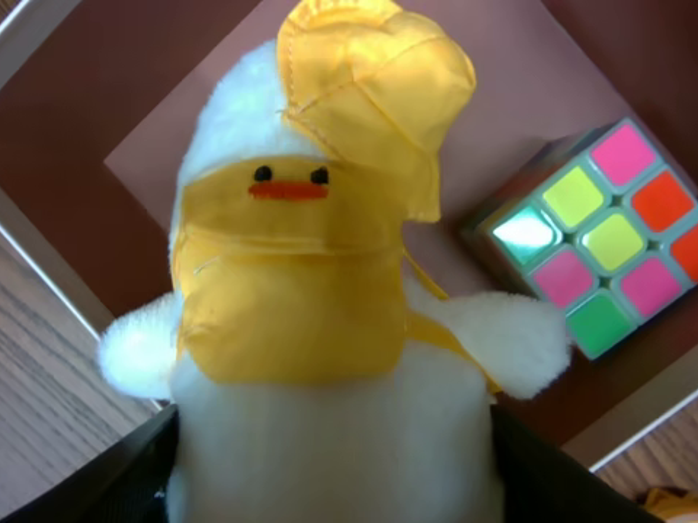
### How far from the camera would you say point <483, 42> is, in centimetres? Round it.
20 cm

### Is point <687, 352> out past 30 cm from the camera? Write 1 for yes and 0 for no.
0

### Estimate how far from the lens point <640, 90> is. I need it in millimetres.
190 mm

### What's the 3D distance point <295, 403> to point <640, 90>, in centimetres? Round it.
19 cm

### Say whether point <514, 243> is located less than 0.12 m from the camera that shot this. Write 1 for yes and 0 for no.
0

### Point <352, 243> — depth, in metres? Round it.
0.09 m

